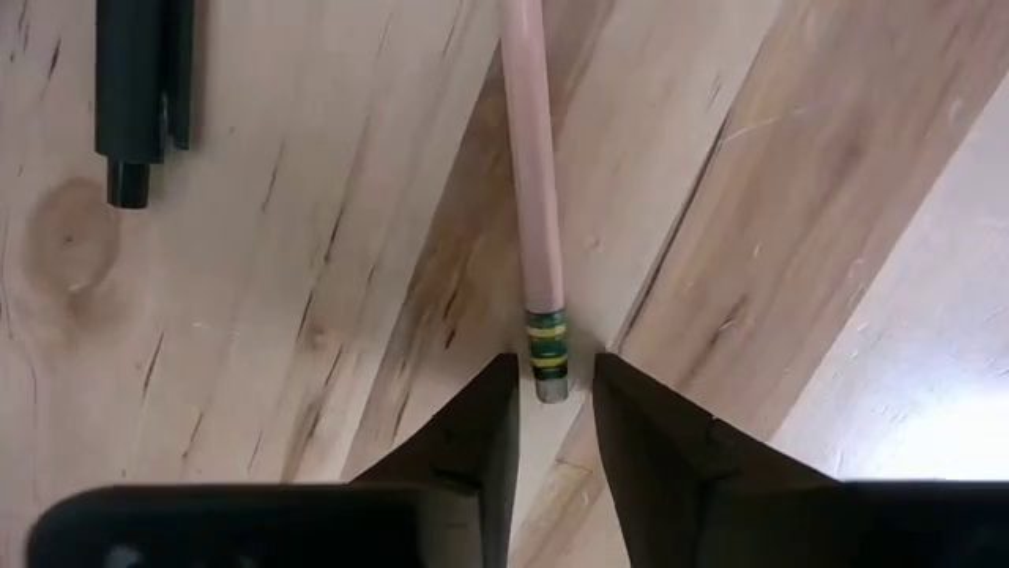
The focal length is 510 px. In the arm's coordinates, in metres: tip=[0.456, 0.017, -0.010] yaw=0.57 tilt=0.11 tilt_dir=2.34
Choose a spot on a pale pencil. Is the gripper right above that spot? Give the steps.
Pale pencil: at (530, 174)
Spot straight below the gripper: (560, 371)
Gap right in the picture ≈ -0.008 m
Gap up in the picture ≈ 0.042 m
Picture right, in the arm's axes = (cos(yaw), sin(yaw)) = (cos(0.57), sin(0.57)) = (0.842, 0.540)
Picture up, in the arm's axes = (-sin(yaw), cos(yaw)) = (-0.540, 0.842)
Move = gap right × picture right + gap up × picture up = -0.008 × (0.842, 0.540) + 0.042 × (-0.540, 0.842) = (-0.029, 0.031) m
Goal = tip + move = (0.456, 0.017) + (-0.029, 0.031) = (0.427, 0.048) m
Distance to move = √((-0.029)² + 0.031²) = 0.042 m
Lined up (within 0.02 m)? 0.042 ≥ 0.02, so no
